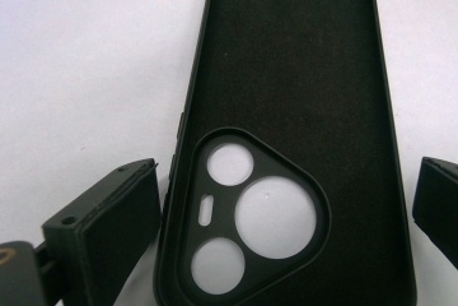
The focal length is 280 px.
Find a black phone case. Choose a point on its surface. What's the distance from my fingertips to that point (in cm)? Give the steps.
Where the fingertips would meet: at (282, 169), depth ≈ 11.2 cm
Black phone case: at (288, 86), depth ≈ 11.7 cm
Ahead = object depth − fingertip depth = 11.7 − 11.2 = 0.5 cm
Right of the fingertips ≈ 0.3 cm
Down from the fingertips ≈ -3.5 cm
Distance = √(ahead² + right² + down²) = √(0.5² + 0.3² + (-3.5)²) = 3.5 cm
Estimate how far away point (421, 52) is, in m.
0.129
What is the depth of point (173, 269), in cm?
9.0
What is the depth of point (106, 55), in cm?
11.8
